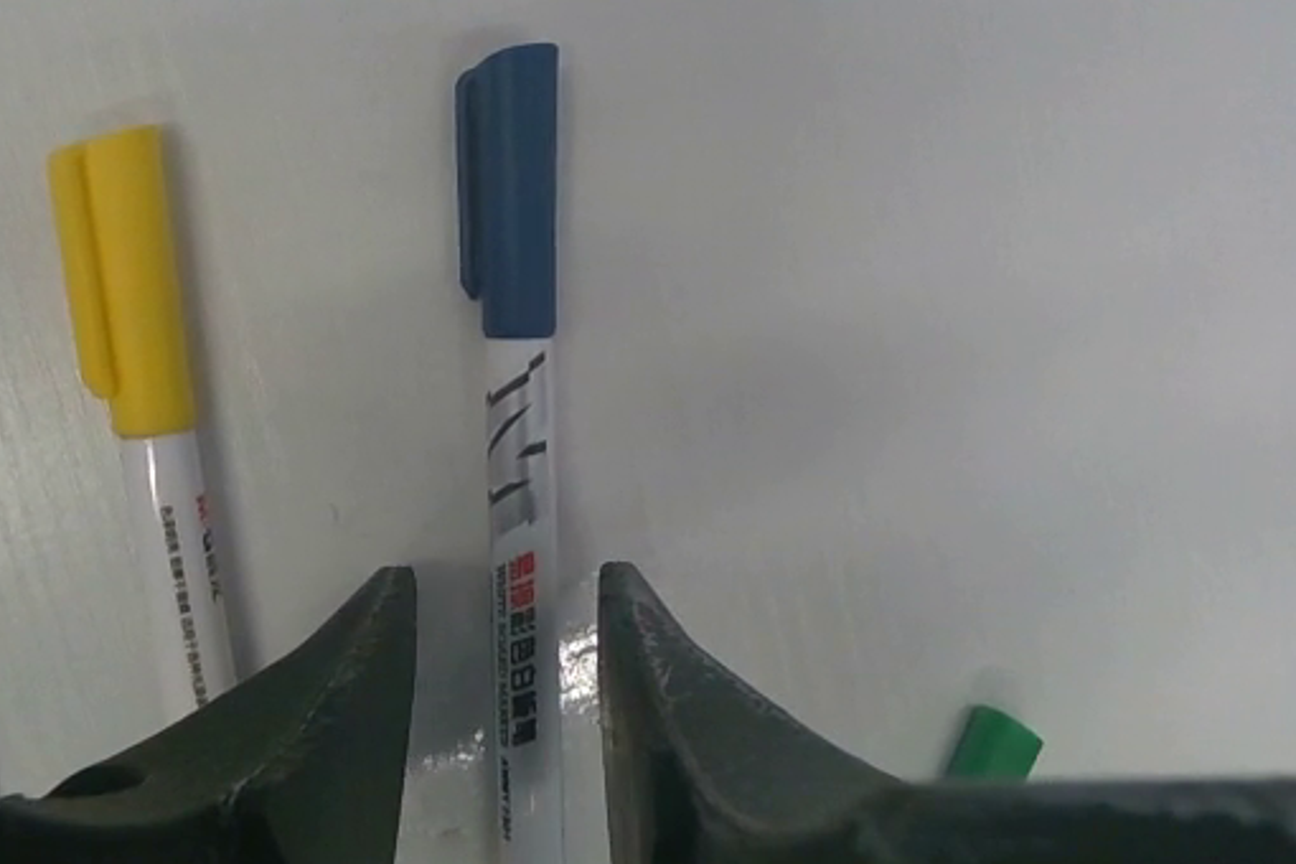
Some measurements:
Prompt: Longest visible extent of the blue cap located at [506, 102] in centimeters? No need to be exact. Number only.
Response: 4

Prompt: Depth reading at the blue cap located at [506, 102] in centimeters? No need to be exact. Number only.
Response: 14

